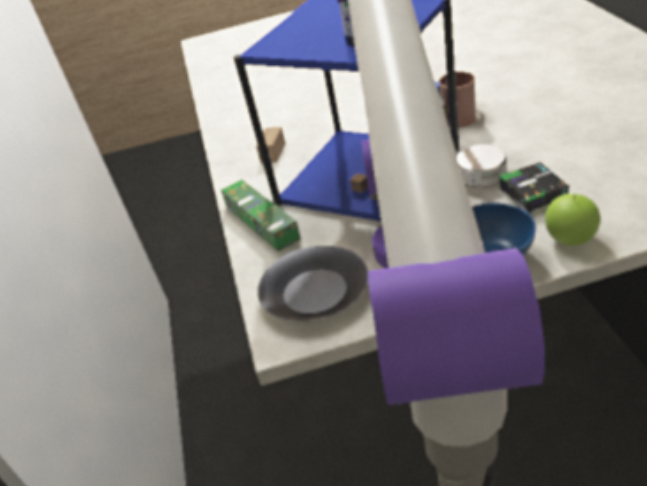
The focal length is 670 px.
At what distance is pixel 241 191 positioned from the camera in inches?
46.55

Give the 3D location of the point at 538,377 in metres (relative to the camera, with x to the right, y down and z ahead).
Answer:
(0.111, 0.070, 0.341)

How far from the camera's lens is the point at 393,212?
0.415 metres

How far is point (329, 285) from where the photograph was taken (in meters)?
0.998

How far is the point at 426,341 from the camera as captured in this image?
1.094ft

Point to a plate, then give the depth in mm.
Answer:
[312,283], 1009 mm

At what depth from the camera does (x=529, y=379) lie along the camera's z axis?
0.342 m

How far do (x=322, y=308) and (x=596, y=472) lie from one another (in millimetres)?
1064

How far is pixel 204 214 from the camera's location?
9.397 feet

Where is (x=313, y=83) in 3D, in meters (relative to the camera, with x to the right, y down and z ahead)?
(-0.022, -0.363, 1.563)

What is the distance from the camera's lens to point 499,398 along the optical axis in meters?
0.376

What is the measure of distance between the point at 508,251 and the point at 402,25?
0.271 m

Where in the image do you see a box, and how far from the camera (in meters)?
(260, 214), 1.116 meters

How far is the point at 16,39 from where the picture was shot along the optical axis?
1558 millimetres

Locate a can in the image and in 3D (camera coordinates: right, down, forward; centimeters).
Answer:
(481, 165), at (26.3, -12.8, 111.9)
